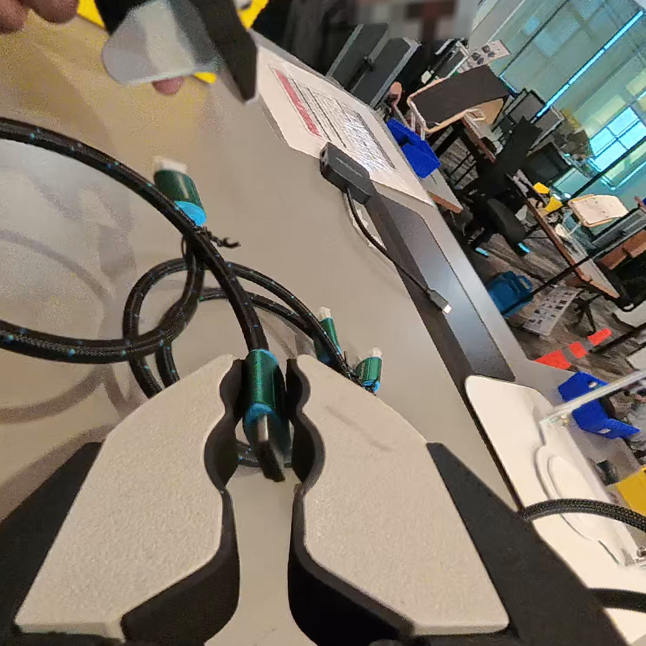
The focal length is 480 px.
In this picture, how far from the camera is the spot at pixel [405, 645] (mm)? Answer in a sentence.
Seen from the camera, the spot at pixel [405, 645] lies at a depth of 58 mm.
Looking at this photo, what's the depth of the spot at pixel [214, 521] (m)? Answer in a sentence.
The distance between the lens and the spot at pixel [214, 521] is 0.073 m.
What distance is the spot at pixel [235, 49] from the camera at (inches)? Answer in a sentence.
In camera coordinates, the spot at pixel [235, 49] has a depth of 8.1 in.
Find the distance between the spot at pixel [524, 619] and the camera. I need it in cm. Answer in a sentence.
The camera is separated from the spot at pixel [524, 619] by 6.2 cm.
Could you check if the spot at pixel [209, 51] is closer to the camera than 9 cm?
No.
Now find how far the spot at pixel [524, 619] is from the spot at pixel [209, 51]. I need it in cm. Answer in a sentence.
The 3D distance between the spot at pixel [209, 51] and the spot at pixel [524, 619] comes to 23.1 cm.
